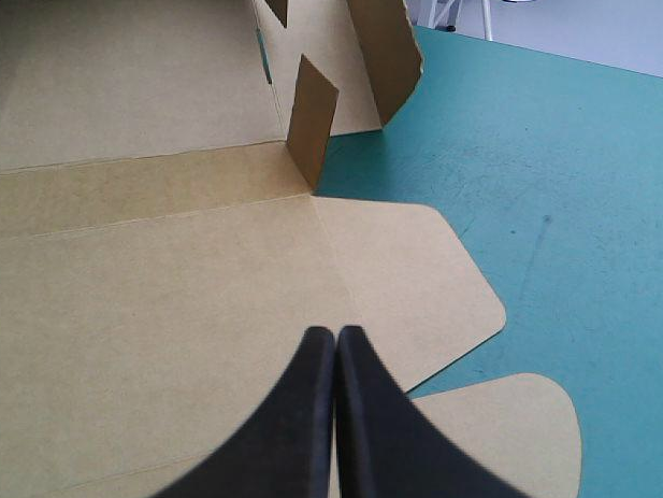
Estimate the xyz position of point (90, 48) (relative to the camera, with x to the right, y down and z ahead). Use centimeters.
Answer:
(-22.9, -19.1, 50.1)

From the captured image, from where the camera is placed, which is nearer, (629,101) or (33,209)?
(33,209)

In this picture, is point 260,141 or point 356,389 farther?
point 260,141

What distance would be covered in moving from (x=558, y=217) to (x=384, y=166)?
0.15 m

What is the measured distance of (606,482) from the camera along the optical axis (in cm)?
28.5

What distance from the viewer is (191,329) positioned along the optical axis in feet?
1.08

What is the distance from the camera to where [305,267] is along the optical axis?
37.5cm

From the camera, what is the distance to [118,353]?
0.31 meters

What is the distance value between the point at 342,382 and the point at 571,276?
0.34 m

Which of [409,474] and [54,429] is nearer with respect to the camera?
[409,474]

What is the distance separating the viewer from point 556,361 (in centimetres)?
33.7

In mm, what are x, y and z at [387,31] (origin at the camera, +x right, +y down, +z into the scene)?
(53, -205, 494)

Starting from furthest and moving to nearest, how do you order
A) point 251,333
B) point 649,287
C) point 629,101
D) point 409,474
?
point 629,101 → point 649,287 → point 251,333 → point 409,474

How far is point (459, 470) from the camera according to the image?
68 mm

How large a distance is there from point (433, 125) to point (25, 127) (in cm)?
37.7

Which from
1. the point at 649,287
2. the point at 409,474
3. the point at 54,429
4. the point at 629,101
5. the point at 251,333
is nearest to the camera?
the point at 409,474

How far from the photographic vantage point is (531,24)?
2.52 metres

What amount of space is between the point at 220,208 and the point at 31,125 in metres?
0.19

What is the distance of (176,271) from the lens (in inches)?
14.26

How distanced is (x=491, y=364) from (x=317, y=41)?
14.71 inches

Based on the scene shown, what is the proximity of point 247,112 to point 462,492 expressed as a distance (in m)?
0.47

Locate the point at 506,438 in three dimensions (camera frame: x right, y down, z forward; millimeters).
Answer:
(95, 103, 298)

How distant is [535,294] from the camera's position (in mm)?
377
